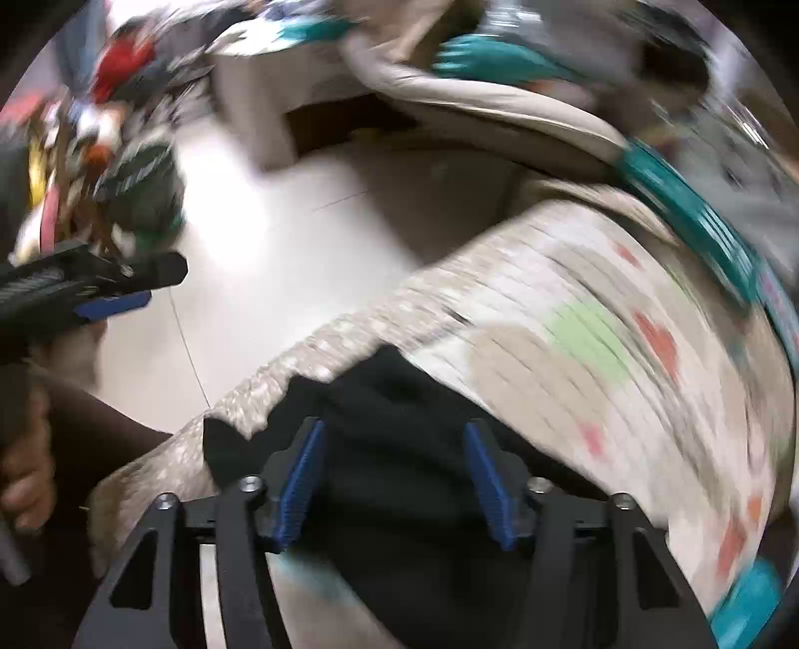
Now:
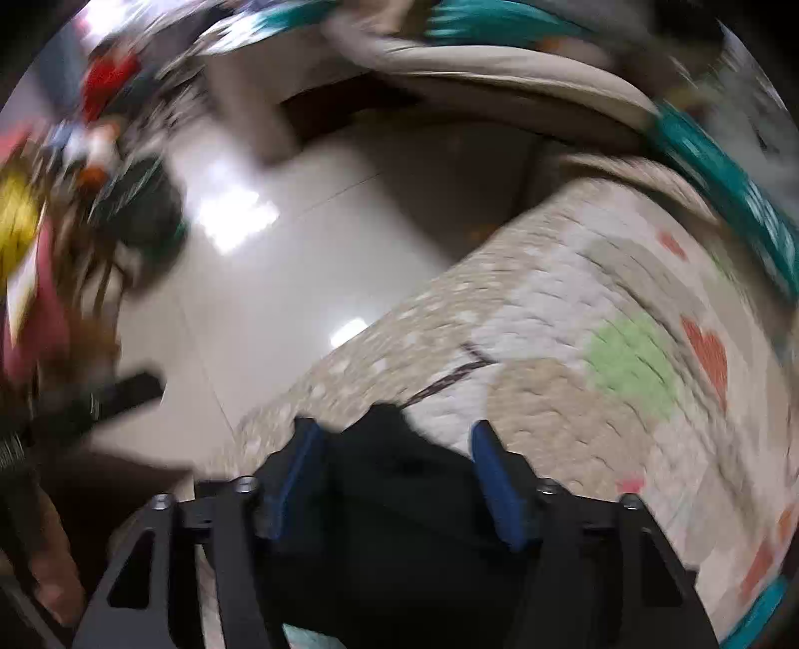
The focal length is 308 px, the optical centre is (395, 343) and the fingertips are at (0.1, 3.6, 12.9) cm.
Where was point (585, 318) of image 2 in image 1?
[549, 302]
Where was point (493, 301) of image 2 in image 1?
[472, 284]
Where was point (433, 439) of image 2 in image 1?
[429, 373]
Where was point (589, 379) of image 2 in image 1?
[553, 345]
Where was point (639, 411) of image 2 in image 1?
[597, 376]
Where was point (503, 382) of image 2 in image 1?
[482, 341]
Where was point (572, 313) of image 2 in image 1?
[539, 297]
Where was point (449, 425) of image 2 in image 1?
[441, 368]
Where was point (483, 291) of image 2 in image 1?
[463, 277]
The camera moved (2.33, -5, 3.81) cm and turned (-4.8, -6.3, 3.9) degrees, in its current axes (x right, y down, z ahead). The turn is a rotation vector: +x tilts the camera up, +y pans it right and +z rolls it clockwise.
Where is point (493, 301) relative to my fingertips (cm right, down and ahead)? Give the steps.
Match in image 1: (472, 284)
Lens distortion: small
With the camera's turn undone = (472, 284) rotated by (4.8, 6.3, -3.9) degrees = (506, 248)
Parallax in y = 248 − 301 = -53 px
Pixels from centre = 248 − 343 = -95 px
Depth = (focal length × move down − pixels from centre × move ahead) / parallax = (308 × (-5) − (-95) × 3.81) / (-53) = (-1540 − (-361.95)) / (-53) = -1178.05 / (-53) = 22.2 cm
Right of the camera ≈ 7.4 cm
Down from the camera ≈ -3.2 cm
From the fingertips = (right, down, depth) − fingertips = (7.4, -3.2, 22.2) − (0.1, 3.6, 12.9) = (7.3, -6.8, 9.3) cm
Would the fingertips close on that exact spot? no
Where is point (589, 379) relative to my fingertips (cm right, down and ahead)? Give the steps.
Match in image 1: (553, 345)
Lens distortion: too large to triangulate
Depth by eye ≈ 17.5 cm
Right of the camera ≈ 13.0 cm
Down from the camera ≈ 2.4 cm
From the fingertips = (right, down, depth) − fingertips = (13.0, 2.4, 17.5) − (0.1, 3.6, 12.9) = (12.9, -1.2, 4.6) cm
Would the fingertips close on that exact spot? no
